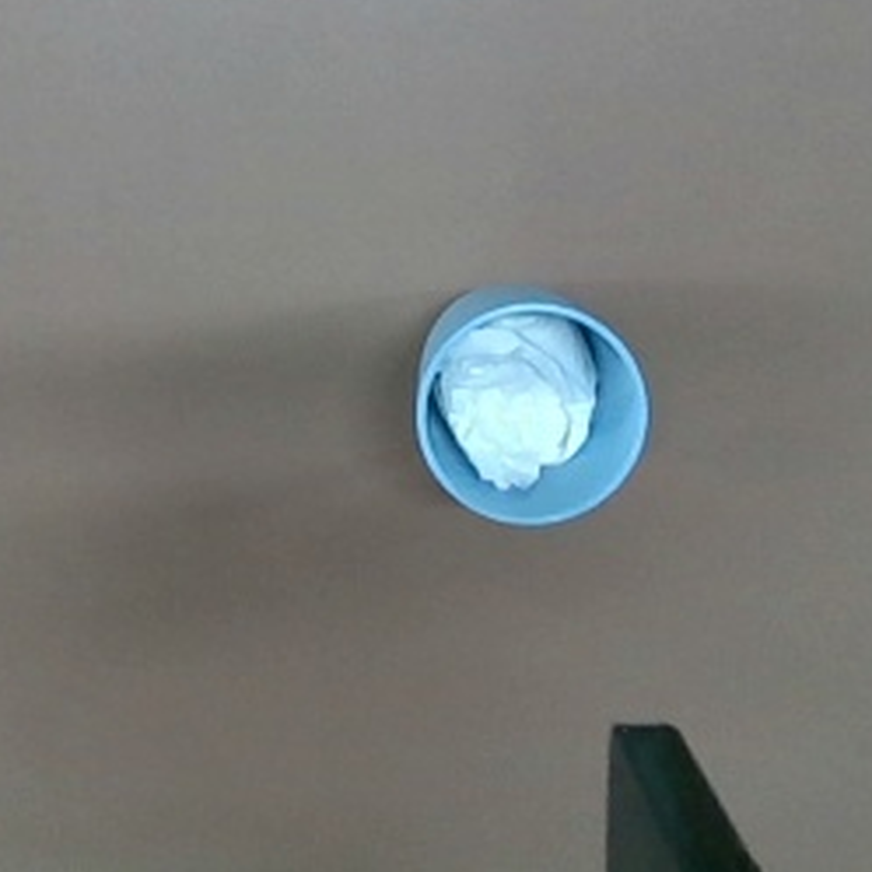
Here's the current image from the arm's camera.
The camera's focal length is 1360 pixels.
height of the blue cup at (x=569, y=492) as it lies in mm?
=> 96
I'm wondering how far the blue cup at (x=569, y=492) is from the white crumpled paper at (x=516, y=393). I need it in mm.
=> 40
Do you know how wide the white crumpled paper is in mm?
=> 58
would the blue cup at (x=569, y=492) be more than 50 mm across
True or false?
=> true
